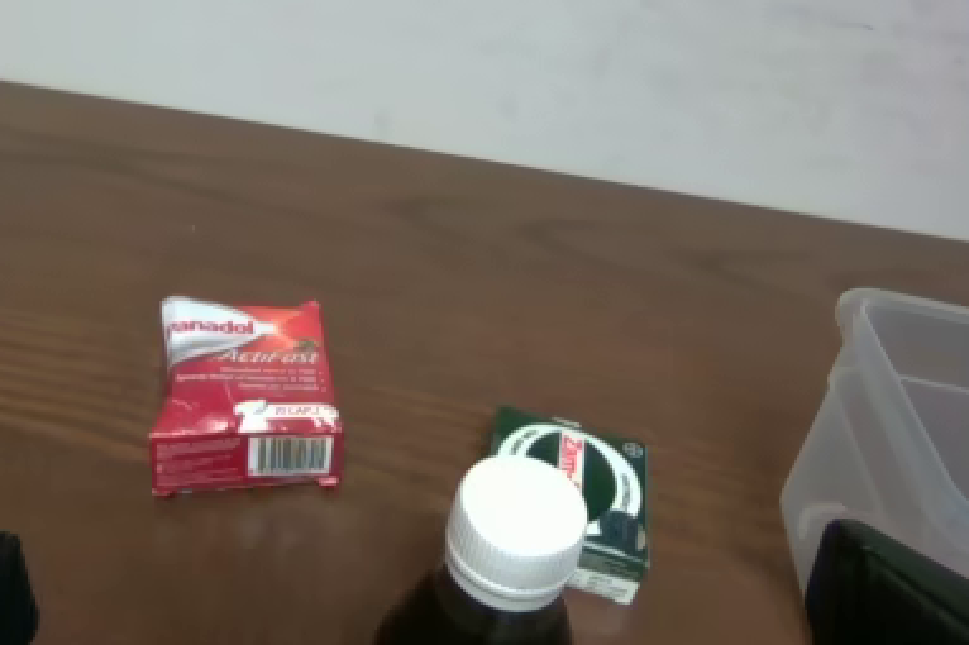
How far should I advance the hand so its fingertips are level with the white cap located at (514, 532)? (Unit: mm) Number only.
63
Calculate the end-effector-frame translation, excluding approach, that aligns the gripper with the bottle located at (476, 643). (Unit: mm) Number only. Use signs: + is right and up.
[18, -84]
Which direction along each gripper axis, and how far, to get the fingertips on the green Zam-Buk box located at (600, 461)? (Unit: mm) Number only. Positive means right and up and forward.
[77, -131, 183]
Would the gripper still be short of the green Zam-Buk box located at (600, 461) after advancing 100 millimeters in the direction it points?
yes
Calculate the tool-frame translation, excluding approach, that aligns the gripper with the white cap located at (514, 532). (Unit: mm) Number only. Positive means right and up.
[25, -54]
